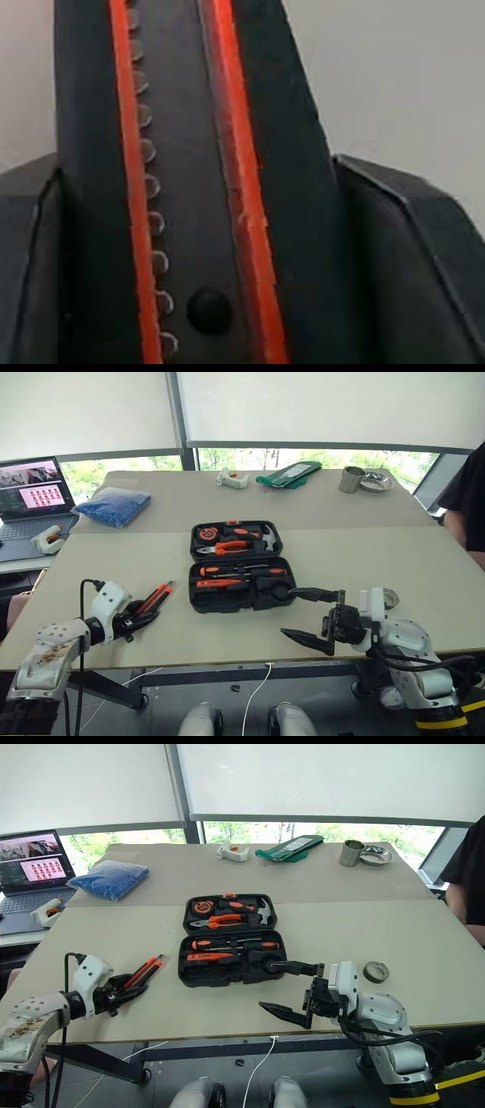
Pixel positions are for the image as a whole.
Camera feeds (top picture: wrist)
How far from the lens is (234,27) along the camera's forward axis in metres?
0.090

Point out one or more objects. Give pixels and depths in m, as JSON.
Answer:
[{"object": "knife", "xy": [174, 49], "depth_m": 0.095}]

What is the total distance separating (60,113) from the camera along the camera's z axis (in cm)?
8.9

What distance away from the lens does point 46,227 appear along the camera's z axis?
0.075m

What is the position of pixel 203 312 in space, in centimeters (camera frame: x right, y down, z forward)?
(-0.5, 1.5, 8.2)

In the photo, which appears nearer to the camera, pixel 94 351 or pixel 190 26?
pixel 94 351

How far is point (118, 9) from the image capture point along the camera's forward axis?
0.093m

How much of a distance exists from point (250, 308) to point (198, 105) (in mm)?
27

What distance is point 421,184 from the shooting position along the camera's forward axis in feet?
0.281

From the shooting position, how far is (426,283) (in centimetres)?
6.9

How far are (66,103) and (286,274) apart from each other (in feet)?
0.115

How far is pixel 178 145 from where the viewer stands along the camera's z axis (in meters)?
0.090

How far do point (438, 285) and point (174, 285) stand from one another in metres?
0.030

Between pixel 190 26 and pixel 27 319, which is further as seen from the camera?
pixel 190 26

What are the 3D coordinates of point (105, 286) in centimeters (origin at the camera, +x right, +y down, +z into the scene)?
(-1.5, 1.1, 7.7)

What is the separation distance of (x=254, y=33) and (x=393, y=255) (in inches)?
1.29

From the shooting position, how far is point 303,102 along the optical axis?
3.47 inches
